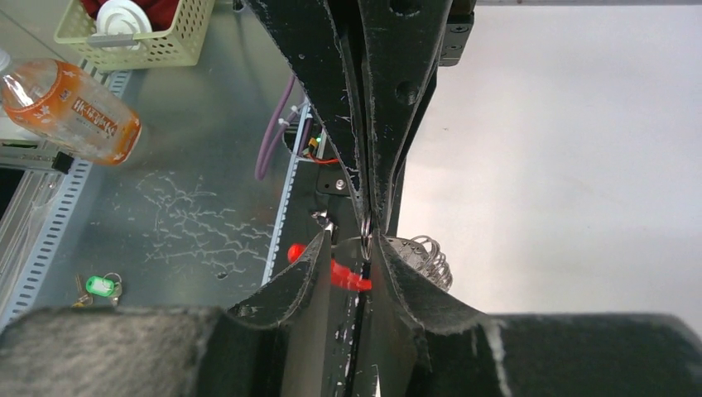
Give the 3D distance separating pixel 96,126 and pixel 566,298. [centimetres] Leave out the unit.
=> 64.7
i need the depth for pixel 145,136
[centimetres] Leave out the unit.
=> 57.4
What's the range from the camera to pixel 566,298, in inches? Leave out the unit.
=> 16.1
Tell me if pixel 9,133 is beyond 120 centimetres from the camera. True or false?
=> false
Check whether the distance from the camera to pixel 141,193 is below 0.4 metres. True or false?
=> false
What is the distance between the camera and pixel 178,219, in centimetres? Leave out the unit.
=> 51.3
